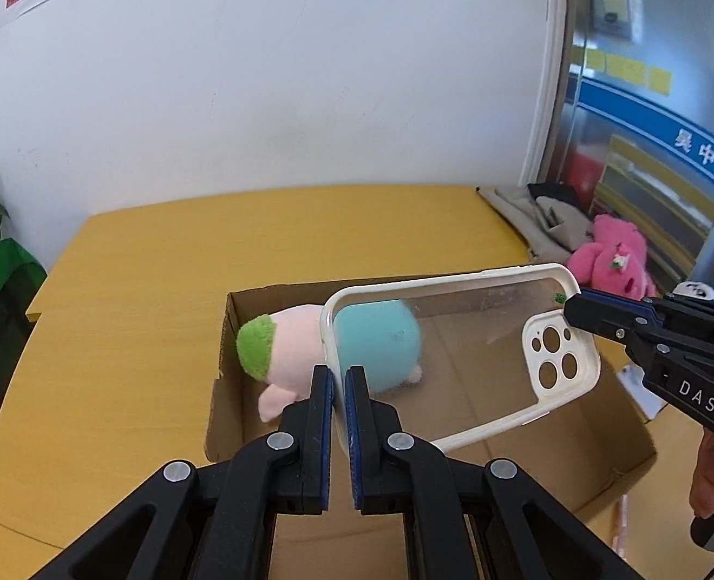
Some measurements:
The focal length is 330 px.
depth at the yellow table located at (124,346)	38.2 centimetres
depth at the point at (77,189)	61.1 centimetres
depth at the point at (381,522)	25.4 centimetres
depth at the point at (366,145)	78.3 centimetres
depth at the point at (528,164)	92.5 centimetres
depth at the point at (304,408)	9.6 centimetres
